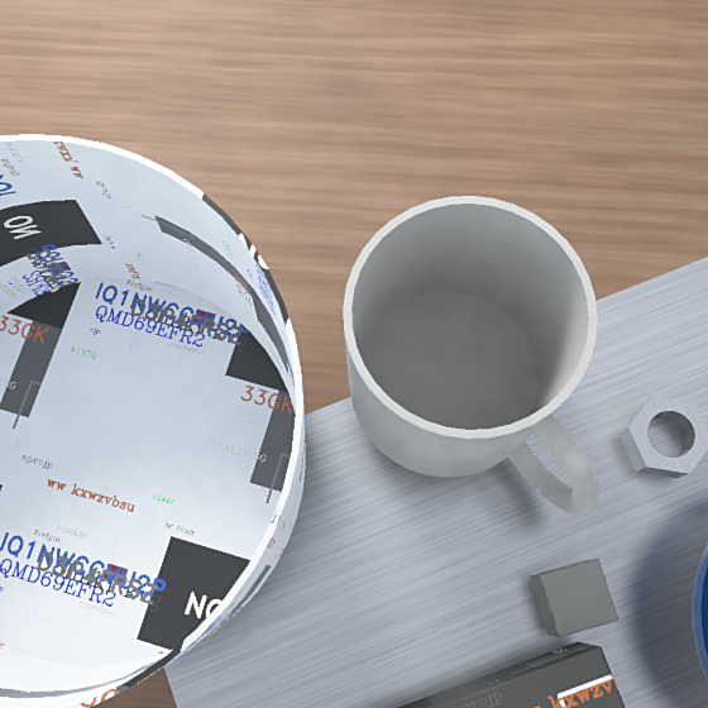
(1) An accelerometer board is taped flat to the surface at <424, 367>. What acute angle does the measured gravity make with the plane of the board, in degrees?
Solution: 90
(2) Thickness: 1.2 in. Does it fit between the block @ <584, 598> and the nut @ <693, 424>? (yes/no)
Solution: yes
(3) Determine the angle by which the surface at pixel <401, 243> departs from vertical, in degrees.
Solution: 0
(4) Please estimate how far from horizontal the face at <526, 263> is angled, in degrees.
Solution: 90
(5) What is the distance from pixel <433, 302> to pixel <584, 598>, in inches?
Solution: 5.8
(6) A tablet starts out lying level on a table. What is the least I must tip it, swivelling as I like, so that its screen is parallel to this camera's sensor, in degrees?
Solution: 15
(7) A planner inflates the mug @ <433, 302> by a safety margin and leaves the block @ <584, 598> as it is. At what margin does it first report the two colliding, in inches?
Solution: 1.0
